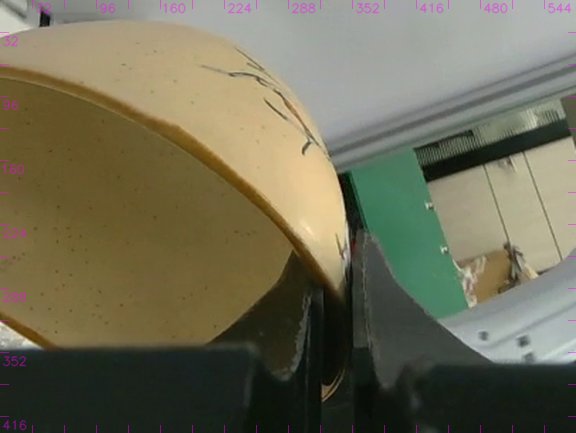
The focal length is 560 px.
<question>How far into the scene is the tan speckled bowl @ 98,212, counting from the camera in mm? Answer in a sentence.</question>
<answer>The tan speckled bowl @ 98,212 sits about 168 mm away.</answer>
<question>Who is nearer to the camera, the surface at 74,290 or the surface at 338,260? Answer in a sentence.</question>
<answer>It looks like the surface at 338,260 is nearer.</answer>
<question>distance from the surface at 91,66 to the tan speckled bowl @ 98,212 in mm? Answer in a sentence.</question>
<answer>My estimate is 80 mm.</answer>
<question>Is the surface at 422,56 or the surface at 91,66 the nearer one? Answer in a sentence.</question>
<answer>That's the surface at 91,66.</answer>
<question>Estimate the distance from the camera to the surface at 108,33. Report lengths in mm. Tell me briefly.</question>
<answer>Looks like 109 mm.</answer>
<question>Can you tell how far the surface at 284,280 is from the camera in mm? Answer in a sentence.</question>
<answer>I'd say 108 mm.</answer>
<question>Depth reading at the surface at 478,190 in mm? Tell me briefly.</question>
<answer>3546 mm or so.</answer>
